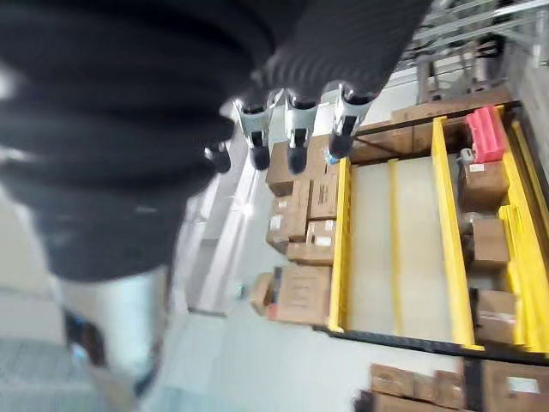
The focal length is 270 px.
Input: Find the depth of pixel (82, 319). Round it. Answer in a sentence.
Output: The estimated depth of pixel (82, 319) from the camera is 3 inches.
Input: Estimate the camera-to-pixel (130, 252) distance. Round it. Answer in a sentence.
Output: The estimated depth of pixel (130, 252) from the camera is 3 inches.
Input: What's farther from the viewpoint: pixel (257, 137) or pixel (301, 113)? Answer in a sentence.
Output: Between pixel (257, 137) and pixel (301, 113), the object deeper in the scene is pixel (257, 137).
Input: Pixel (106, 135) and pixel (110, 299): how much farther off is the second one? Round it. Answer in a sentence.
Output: Along the optical axis, pixel (110, 299) is offset behind pixel (106, 135) by 1 inch.
